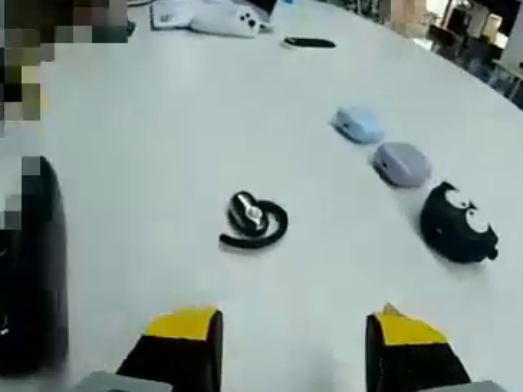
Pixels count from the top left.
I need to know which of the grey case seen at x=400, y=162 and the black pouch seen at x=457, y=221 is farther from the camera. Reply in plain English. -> Of the grey case seen at x=400, y=162 and the black pouch seen at x=457, y=221, the one with the larger depth is the grey case.
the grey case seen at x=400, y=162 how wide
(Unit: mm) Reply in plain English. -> The physical width of the grey case seen at x=400, y=162 comes out to 55 millimeters.
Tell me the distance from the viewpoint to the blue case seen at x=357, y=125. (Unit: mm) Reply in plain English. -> The distance between the lens and the blue case seen at x=357, y=125 is 302 millimeters.
